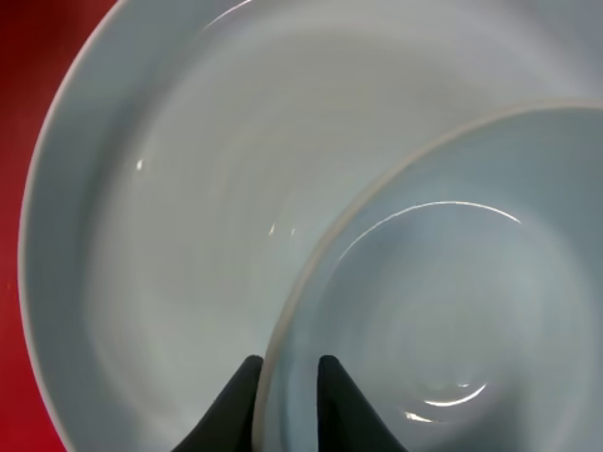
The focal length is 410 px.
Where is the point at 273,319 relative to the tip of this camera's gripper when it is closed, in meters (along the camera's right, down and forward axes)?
(-0.005, -0.008, 0.020)

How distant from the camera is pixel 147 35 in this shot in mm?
101

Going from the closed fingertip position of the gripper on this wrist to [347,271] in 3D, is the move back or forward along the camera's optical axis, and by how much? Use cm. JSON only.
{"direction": "forward", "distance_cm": 2.4}

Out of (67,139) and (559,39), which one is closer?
(67,139)

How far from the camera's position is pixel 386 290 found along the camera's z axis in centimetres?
12.0

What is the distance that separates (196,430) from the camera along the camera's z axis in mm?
61

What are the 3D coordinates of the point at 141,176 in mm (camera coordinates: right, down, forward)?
(-42, -13, 107)

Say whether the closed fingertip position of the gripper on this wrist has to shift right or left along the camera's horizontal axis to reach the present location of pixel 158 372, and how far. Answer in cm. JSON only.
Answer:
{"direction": "left", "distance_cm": 3.6}

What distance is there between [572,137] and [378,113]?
0.06 meters

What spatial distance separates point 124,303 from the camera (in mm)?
107

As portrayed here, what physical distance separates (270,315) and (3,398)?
0.07m

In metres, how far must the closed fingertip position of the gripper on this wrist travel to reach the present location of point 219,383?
0.03

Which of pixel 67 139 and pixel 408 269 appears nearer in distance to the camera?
pixel 67 139

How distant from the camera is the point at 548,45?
12.4cm

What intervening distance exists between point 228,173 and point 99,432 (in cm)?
7.6

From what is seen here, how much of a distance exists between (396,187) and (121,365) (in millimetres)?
91

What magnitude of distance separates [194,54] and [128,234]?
51mm

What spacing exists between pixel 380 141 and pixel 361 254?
0.109ft

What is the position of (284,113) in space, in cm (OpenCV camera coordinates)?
(-0.5, -3.1, 11.4)

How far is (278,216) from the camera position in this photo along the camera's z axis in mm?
114

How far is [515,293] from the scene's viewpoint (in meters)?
0.13

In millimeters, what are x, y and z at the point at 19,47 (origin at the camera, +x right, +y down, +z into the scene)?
(-76, -48, 106)

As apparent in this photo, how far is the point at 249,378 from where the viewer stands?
0.256ft

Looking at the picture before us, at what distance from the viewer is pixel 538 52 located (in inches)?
4.93

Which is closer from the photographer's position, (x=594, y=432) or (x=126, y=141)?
(x=126, y=141)
